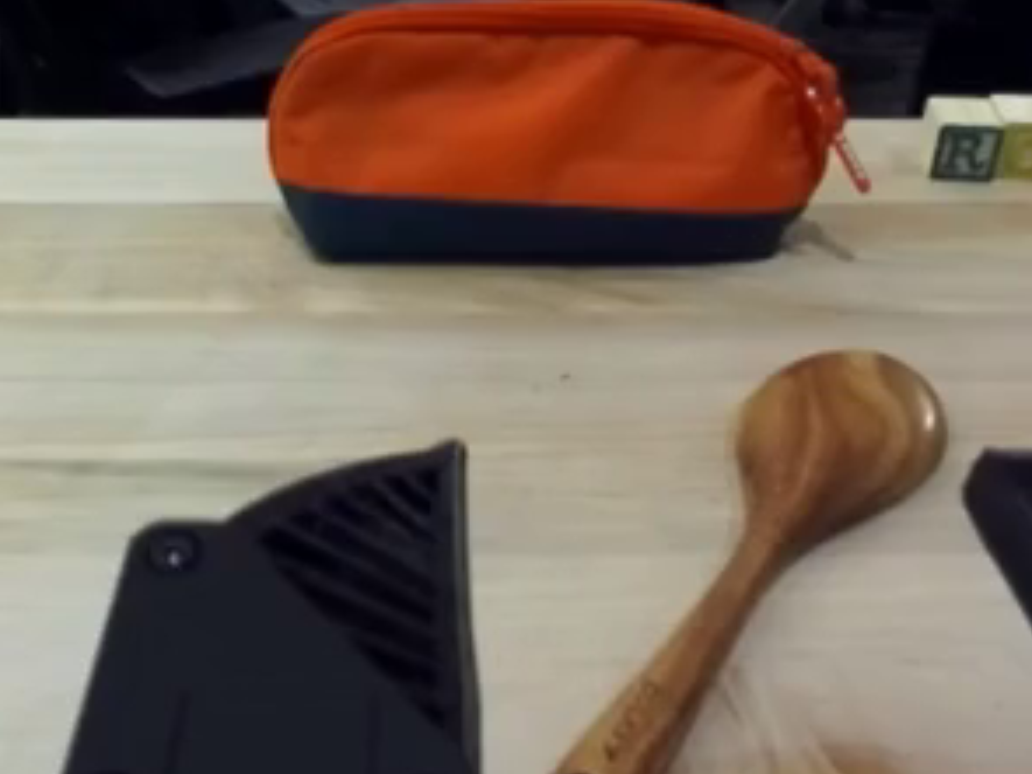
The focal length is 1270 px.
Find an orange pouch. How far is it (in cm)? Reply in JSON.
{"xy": [564, 131], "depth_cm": 52.2}
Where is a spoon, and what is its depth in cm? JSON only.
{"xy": [844, 432], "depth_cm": 42.6}
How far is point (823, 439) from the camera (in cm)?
42.3
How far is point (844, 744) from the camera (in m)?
0.349
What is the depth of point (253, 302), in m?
0.522
